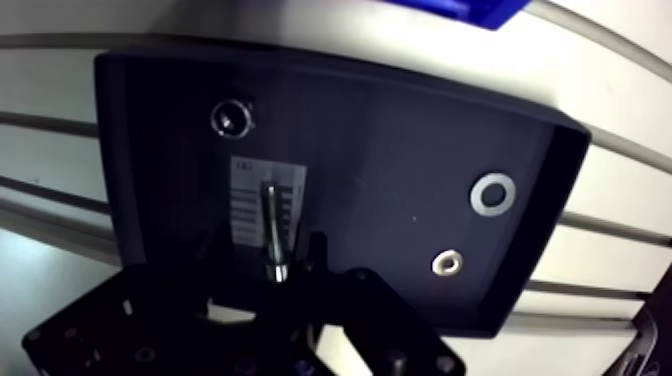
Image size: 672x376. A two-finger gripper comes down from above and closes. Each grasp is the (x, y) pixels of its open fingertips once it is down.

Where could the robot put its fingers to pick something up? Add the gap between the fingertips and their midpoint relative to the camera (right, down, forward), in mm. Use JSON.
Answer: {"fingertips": [[220, 84], [255, 141]], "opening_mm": 30, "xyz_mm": [-41, -37, 161]}

